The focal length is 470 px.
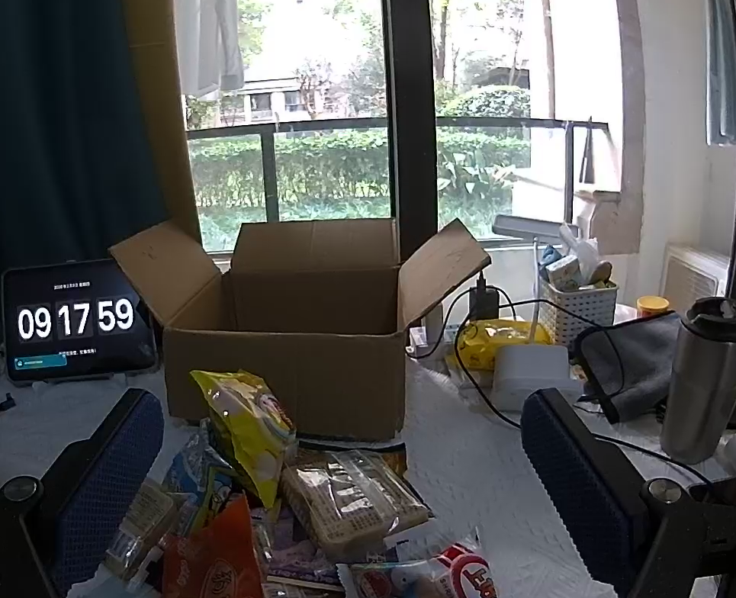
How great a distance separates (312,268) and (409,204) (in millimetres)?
190

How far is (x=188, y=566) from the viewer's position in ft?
0.941

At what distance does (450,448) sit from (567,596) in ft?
0.741

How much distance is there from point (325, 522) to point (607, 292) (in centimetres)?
48.0

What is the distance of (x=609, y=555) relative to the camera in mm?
70

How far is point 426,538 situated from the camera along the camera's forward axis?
0.360m

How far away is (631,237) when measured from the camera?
2.136m

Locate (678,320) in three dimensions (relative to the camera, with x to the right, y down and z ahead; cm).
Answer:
(44.4, 4.0, 56.9)

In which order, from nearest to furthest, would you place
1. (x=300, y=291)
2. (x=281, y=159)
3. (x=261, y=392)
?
1. (x=261, y=392)
2. (x=300, y=291)
3. (x=281, y=159)

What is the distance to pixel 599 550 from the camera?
74mm

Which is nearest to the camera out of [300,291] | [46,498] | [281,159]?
[46,498]

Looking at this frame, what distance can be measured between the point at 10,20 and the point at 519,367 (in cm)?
84.9

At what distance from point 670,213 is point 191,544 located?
8.325 feet

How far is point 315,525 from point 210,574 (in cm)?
8.8

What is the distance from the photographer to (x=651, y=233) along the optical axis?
2.112 meters

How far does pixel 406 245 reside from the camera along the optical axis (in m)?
0.766

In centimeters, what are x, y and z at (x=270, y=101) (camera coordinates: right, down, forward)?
(-43.5, -88.2, 195.1)

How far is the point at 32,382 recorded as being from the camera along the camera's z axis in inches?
22.06

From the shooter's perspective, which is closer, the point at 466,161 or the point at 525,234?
the point at 525,234

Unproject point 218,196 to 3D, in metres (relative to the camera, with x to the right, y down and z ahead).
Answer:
(-0.705, -0.479, 2.106)

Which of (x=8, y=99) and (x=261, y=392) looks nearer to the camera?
(x=261, y=392)

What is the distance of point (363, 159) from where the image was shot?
2094 mm

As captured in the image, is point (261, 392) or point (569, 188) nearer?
point (261, 392)
